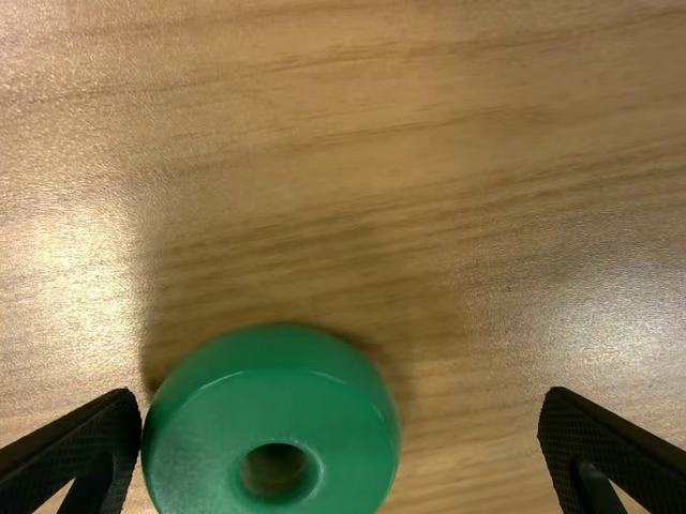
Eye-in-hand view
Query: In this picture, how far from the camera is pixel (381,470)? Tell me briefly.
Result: The camera is 9.3 centimetres from pixel (381,470).
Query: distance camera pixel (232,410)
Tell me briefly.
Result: Pixel (232,410) sits about 8.4 centimetres away.
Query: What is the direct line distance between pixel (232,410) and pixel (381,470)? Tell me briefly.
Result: roughly 3.7 centimetres
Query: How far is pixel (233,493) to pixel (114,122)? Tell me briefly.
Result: Roughly 8.3 centimetres.
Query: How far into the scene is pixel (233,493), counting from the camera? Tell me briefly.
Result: I'd say 9.0 centimetres.
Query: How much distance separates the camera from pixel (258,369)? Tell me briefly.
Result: Its depth is about 8.3 centimetres.
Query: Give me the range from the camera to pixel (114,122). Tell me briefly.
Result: 8.4 centimetres.
